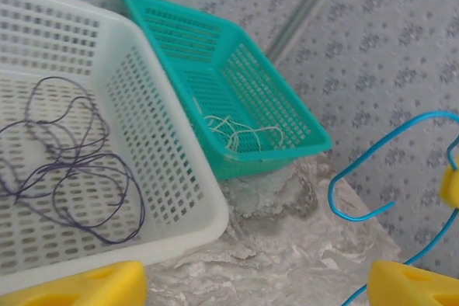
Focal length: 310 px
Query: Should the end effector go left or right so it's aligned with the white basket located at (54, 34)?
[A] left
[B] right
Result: [A] left
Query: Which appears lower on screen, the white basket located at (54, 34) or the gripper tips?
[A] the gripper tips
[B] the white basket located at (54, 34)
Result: [A] the gripper tips
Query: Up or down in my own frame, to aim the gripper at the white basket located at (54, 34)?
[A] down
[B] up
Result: [B] up
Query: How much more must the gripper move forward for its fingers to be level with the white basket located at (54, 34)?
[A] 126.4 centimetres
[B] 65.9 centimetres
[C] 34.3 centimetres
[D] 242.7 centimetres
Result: [C] 34.3 centimetres
